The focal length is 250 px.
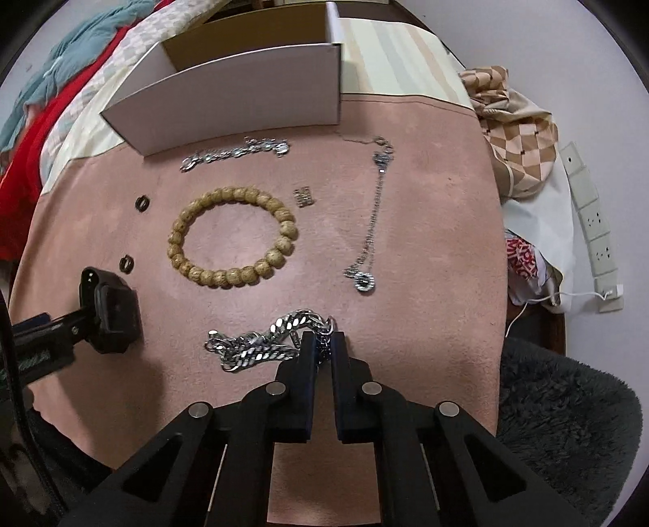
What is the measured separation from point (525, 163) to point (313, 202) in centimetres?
59.0

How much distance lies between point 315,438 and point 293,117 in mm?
208

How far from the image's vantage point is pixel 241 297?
0.14 m

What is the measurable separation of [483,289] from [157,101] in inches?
10.03

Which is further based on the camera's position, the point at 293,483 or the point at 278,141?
the point at 278,141

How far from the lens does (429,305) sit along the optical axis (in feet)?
0.43

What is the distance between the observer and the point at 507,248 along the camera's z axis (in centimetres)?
44.9

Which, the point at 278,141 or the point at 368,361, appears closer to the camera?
the point at 368,361

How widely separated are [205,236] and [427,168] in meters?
0.16

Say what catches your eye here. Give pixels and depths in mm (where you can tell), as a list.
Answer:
- power strip (592, 219)
- dark fluffy rug (567, 404)
- wooden bead bracelet (230, 239)
- white open box (243, 93): 126 mm
- crystal bracelet (236, 151)
- silver chain bracelet (260, 340)

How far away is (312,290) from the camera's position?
136mm

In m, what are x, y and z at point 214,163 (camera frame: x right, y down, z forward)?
(-0.080, -0.082, 0.159)

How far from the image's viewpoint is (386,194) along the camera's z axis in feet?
0.48

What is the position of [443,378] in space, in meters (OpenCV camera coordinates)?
(0.069, 0.059, 0.122)

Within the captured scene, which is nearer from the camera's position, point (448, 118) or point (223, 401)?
point (223, 401)

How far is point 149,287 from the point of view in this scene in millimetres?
140

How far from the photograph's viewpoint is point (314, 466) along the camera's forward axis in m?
0.11

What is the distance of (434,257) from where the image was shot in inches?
5.44
